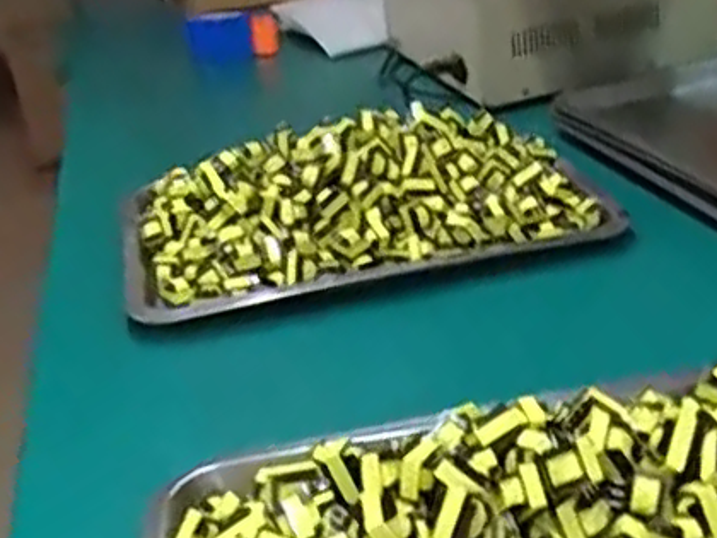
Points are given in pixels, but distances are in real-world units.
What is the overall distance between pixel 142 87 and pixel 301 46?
242 mm

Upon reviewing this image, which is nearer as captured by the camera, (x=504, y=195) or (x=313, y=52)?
(x=504, y=195)

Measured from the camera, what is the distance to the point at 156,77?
139.3 centimetres

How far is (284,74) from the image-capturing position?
144.8 centimetres

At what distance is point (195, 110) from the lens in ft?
4.68

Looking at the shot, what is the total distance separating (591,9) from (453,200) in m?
0.40

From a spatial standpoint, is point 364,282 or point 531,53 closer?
point 364,282

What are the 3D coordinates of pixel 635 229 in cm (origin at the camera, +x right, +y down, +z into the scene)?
(21.5, -3.1, 73.9)

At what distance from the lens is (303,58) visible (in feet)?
4.76

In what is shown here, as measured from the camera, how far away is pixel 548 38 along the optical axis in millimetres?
1041

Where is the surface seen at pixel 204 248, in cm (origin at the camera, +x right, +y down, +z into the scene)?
(-11.7, -1.5, 74.3)

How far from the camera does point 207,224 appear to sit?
759 millimetres

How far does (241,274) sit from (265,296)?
0.03 meters

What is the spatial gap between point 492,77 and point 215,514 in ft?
2.27

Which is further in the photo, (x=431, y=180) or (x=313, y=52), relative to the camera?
(x=313, y=52)

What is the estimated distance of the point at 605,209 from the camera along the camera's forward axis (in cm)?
76.3

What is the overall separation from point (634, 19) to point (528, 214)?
16.99 inches

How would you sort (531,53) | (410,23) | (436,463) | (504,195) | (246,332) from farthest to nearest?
(410,23)
(531,53)
(504,195)
(246,332)
(436,463)

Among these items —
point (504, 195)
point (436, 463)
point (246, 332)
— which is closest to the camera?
point (436, 463)

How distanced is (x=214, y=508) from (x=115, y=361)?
0.24 metres

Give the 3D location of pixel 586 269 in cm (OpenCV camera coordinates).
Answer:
(17.5, 0.0, 73.1)

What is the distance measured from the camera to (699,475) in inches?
15.87

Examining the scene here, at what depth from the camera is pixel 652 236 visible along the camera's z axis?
2.417 feet
